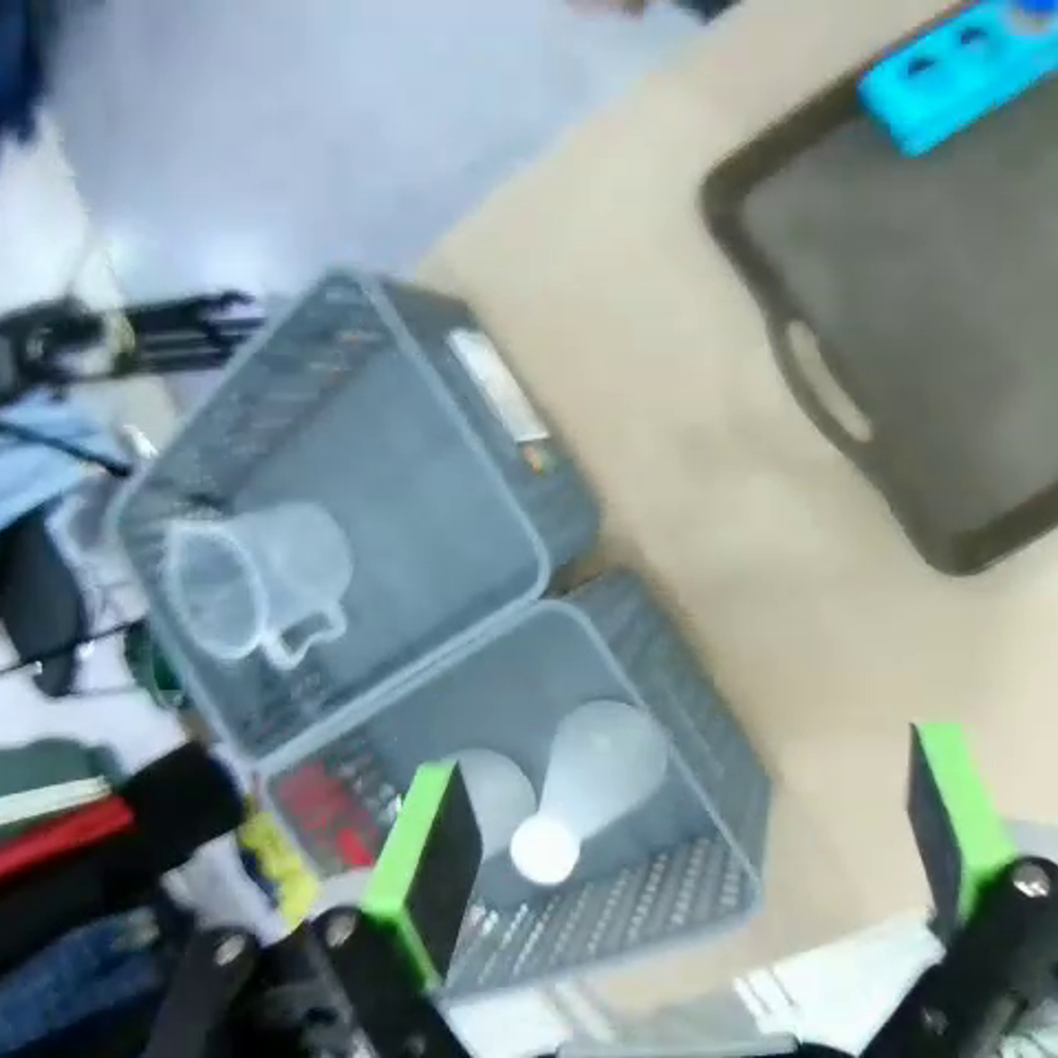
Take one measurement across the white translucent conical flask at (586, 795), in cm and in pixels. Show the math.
Real size ≈ 6.1 cm
Opposite edges: (549, 757), (614, 823)
Size in pixels = √((614 − 549)² + (823 − 757)²) = 93 px
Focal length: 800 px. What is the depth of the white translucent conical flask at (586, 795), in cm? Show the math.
Distance = focal length × real size / size in pixels = 800 × 6.1 / 93 = 52.5 cm
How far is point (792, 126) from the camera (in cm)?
42.0
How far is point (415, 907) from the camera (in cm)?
10.9
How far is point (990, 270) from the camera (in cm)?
42.3
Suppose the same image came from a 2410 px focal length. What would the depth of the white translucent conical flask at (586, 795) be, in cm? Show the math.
Distance = focal length × real size / size in pixels = 2410 × 6.1 / 93 = 158.1 cm
